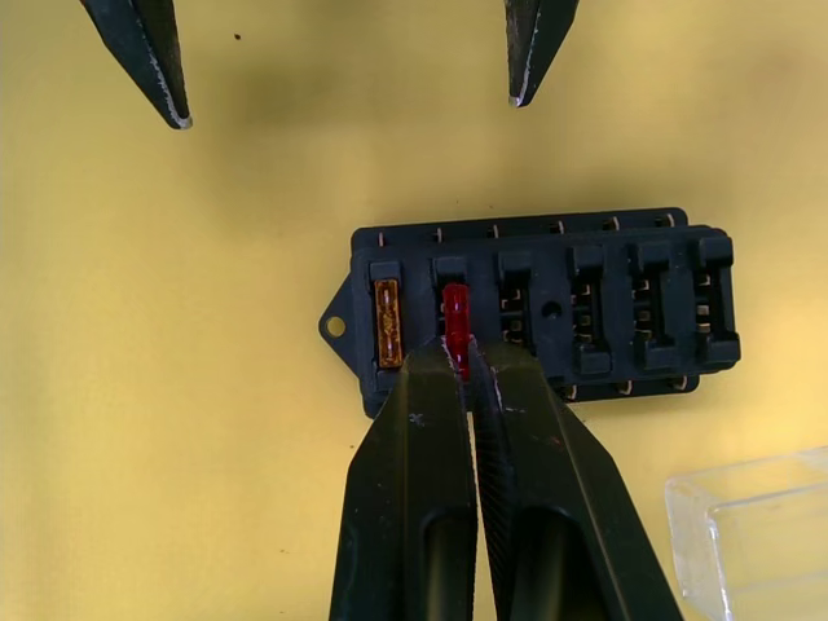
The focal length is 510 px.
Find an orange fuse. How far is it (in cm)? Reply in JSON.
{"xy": [387, 321], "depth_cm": 11.5}
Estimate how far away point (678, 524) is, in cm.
14.5
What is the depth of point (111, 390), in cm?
13.8
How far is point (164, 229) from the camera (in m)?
0.139
